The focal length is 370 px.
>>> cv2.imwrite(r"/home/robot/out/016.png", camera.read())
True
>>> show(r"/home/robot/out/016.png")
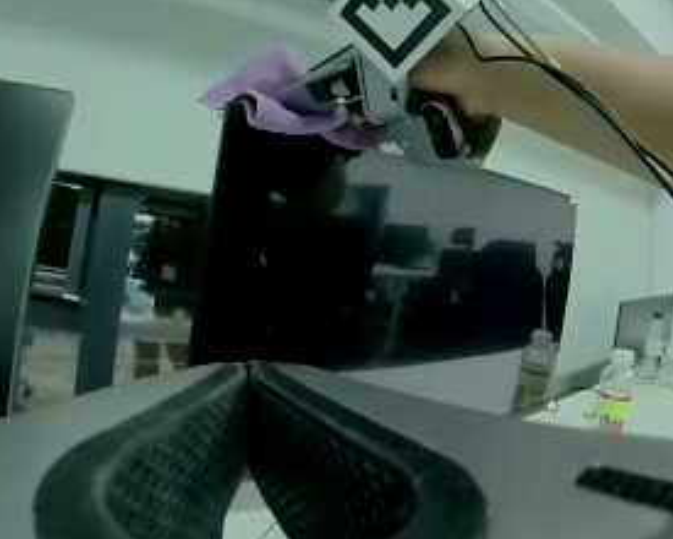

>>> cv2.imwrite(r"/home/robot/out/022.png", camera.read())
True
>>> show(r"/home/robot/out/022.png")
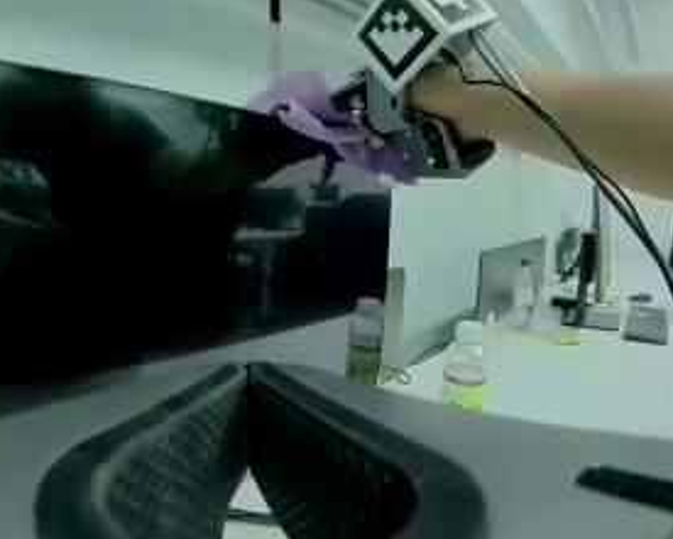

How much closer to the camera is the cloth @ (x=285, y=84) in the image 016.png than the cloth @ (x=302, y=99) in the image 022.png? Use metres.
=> 0.065 m
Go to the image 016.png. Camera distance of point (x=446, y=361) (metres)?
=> Roughly 0.512 m
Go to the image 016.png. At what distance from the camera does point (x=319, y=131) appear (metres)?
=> Roughly 0.318 m
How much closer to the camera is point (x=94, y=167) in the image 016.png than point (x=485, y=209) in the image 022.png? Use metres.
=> 1.240 m
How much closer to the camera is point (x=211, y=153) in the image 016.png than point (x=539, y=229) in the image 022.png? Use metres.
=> 1.421 m
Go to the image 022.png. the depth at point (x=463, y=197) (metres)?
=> Roughly 1.635 m
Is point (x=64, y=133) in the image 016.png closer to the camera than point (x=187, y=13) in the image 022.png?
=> Yes
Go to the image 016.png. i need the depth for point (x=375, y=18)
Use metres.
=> Roughly 0.192 m
